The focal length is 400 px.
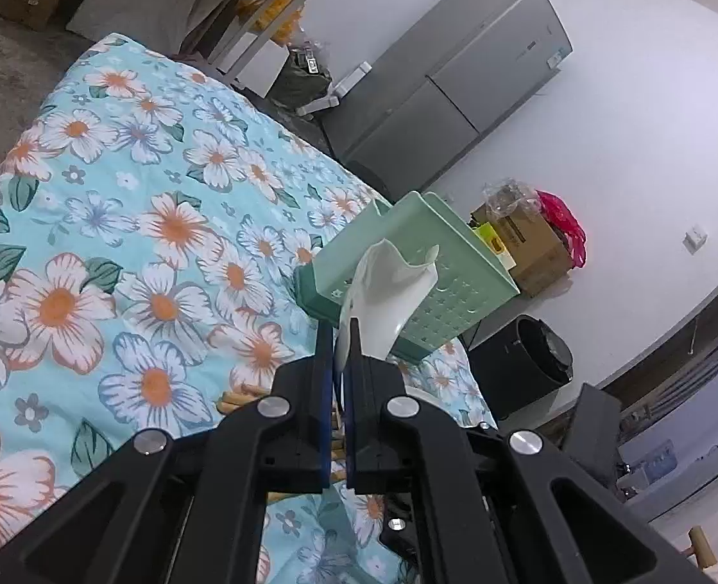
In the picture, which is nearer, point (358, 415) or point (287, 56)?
point (358, 415)

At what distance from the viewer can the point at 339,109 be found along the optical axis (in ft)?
7.774

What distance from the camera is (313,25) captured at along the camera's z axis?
2.017 m

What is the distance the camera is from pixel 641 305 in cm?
150.6

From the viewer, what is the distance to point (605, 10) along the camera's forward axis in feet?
6.066

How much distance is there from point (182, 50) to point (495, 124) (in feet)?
6.347

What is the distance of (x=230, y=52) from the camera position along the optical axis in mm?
1577

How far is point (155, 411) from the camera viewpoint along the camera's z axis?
6.90 inches

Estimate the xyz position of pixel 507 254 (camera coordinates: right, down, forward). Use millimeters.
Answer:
(659, -150, 1663)

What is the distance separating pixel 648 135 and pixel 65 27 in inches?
110.57

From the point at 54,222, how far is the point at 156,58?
30.4 centimetres

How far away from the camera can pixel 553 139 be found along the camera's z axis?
2029 millimetres

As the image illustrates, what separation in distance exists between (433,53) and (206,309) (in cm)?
223.8

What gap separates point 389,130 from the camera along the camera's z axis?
2.131 metres

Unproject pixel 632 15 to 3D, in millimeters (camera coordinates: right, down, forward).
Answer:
(1938, -1769, 1695)

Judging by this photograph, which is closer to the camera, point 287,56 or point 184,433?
point 184,433

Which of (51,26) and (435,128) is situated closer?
(51,26)
